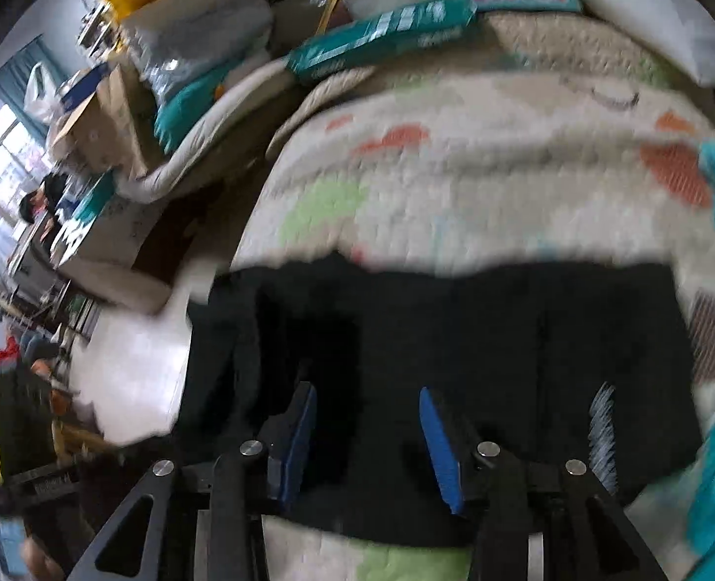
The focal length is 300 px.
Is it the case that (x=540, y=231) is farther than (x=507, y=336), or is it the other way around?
(x=540, y=231)

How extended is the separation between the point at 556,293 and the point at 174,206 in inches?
51.19

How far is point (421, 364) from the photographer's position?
15.5 centimetres

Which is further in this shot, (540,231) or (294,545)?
(540,231)

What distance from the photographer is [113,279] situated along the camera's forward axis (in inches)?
34.29

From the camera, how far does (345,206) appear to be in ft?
0.950

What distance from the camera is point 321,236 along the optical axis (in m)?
0.281

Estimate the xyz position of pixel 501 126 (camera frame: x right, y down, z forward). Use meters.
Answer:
(0.149, -0.176, 0.261)

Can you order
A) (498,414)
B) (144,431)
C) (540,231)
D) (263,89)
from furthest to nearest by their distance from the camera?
(144,431)
(263,89)
(540,231)
(498,414)

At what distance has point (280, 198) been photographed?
35.4cm

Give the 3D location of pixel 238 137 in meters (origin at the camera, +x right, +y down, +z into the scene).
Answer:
(-0.222, -0.287, 0.486)

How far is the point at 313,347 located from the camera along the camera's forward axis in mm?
182

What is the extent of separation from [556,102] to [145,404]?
4.238 ft

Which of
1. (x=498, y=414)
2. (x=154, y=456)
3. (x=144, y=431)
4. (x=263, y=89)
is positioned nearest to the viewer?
(x=498, y=414)

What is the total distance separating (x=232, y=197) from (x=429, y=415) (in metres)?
1.298

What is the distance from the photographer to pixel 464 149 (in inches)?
9.73

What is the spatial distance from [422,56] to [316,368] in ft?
1.557

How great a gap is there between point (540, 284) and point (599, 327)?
1.61 inches

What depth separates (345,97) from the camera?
17.01 inches

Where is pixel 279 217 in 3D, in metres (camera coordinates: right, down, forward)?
(-0.088, -0.084, 0.332)

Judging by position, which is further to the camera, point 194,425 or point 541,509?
point 194,425

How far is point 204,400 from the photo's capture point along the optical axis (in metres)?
0.159

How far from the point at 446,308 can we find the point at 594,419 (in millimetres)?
100
